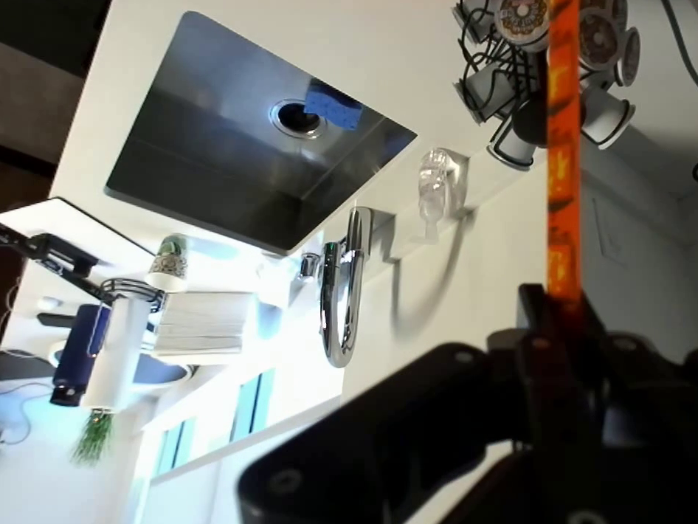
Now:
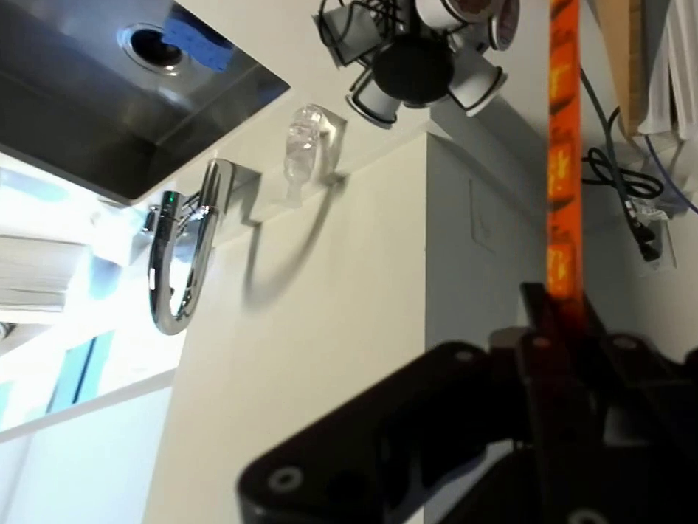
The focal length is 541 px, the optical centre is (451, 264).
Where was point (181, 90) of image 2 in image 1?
[318, 149]
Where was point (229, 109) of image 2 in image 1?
[359, 160]
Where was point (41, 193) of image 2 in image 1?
[218, 253]
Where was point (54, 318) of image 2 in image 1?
[232, 358]
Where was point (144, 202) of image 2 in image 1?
[298, 251]
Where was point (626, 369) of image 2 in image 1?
on the gripper
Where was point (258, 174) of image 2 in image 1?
[392, 215]
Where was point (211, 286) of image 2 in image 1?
[362, 321]
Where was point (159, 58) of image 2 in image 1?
[301, 126]
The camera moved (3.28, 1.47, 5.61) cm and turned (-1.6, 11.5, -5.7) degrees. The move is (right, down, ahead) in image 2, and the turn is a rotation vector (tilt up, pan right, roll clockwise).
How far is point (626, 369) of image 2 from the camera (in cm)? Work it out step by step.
In image 1: it moves with the camera, so can't triangulate
Estimated depth ≈ 11.8 cm
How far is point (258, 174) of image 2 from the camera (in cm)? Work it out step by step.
In image 1: (392, 215)
Lens distortion: small
Without the rotation = (392, 215) rotated by (1.6, -11.5, 5.7) degrees = (284, 186)
Shift in x = 284 − 258 = 26 px
Pixels from centre = 284 − 451 = -167 px
Depth = (focal length × move right − pixels from centre × move ahead) / shift = (541 × 3.28 − (-167) × 5.61) / 26 = (1774.48 − (-936.87)) / 26 = 2711.35 / 26 = 104.3 cm
